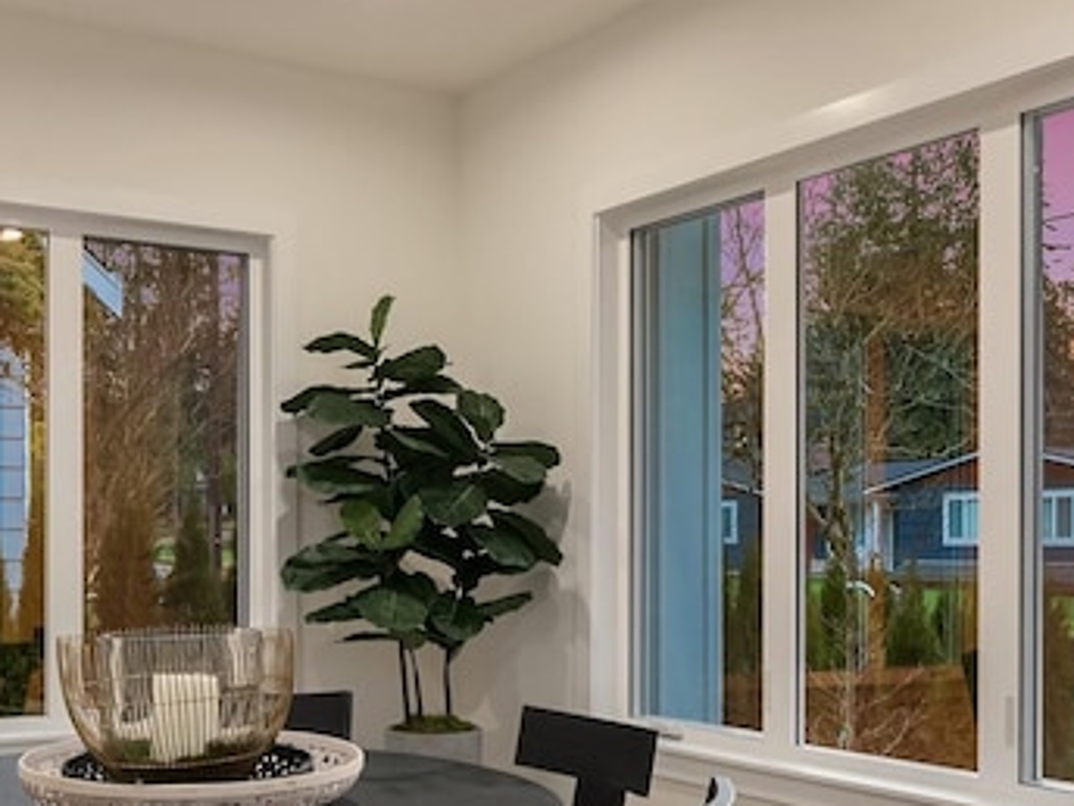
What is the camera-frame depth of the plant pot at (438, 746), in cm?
445.7
